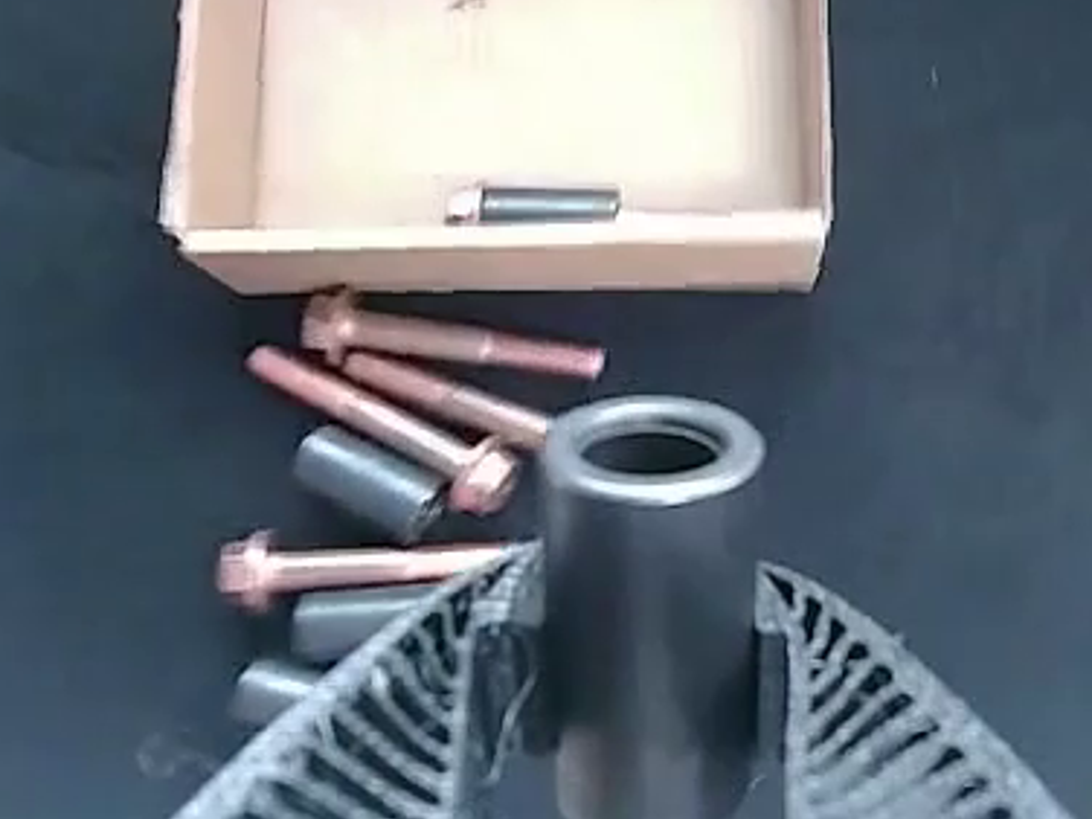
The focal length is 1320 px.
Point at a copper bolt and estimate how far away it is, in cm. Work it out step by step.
Position in the image: (341, 326)
Edge pixels: (303, 324), (575, 343)
Size in the image = √((575 − 303)² + (343 − 324)²) = 273 px
Physical size ≈ 7.0 cm
Depth = focal length × physical size ÷ size in the image = 1320 × 7.0 ÷ 273 = 33.8 cm
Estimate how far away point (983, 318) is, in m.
0.349
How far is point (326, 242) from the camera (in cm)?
31.2
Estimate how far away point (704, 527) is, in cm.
11.5
